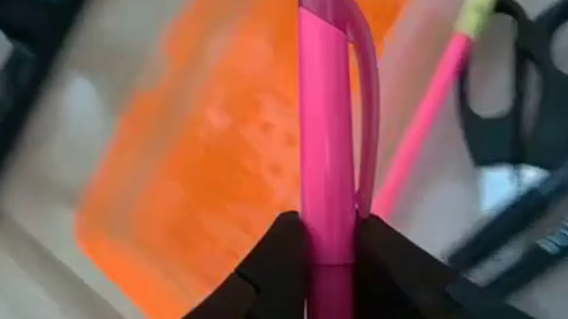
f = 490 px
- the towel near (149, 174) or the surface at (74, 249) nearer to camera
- not in this picture
- At what distance from the camera does the surface at (213, 21) appear?
- 33.9cm
- Which one is closer up, the surface at (80, 276) or the pink pencil near (426, 123)?
- the pink pencil near (426, 123)
- Does the surface at (553, 195) sit beyond the 40cm mark from the camera? Write 1 for yes and 0 for no.
- 0
